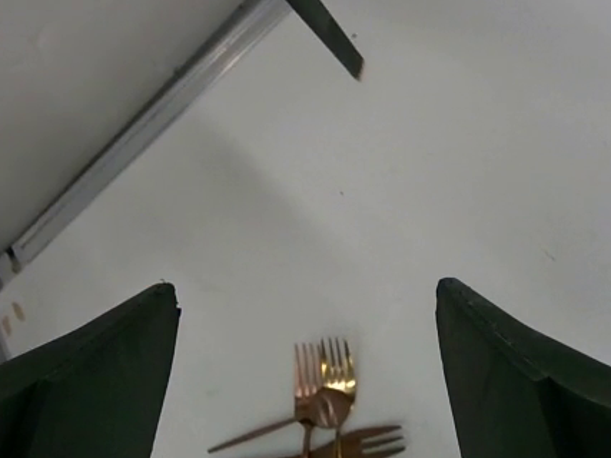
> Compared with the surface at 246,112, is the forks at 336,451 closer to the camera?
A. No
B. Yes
B.
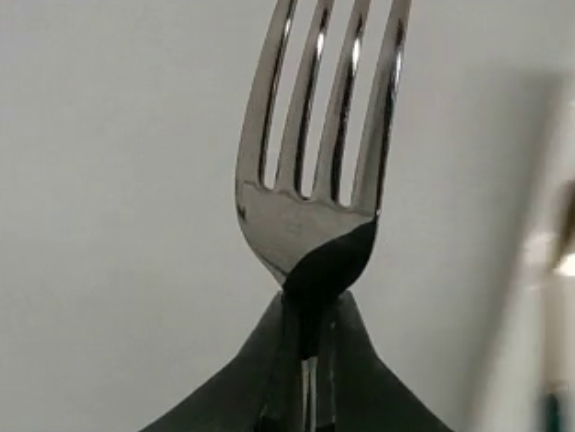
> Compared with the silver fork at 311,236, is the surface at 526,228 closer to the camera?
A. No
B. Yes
A.
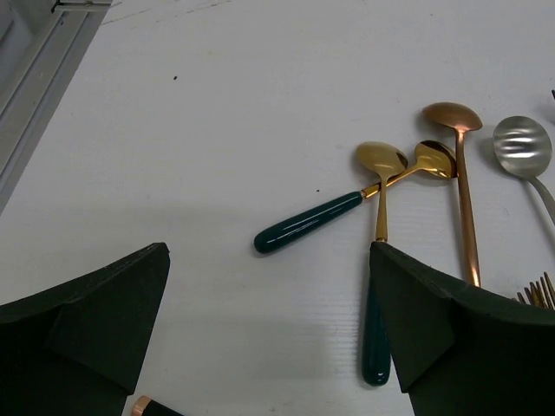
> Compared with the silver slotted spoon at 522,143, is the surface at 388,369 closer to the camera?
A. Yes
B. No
A.
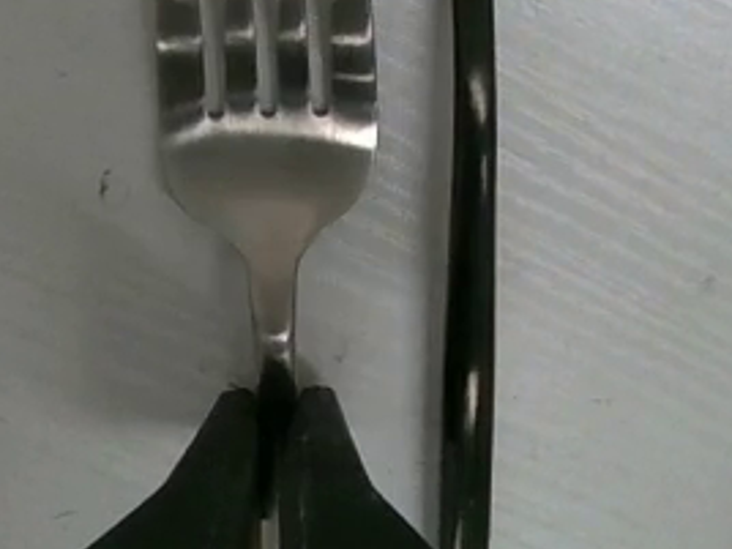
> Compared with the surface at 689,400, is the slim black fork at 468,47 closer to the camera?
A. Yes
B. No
A.
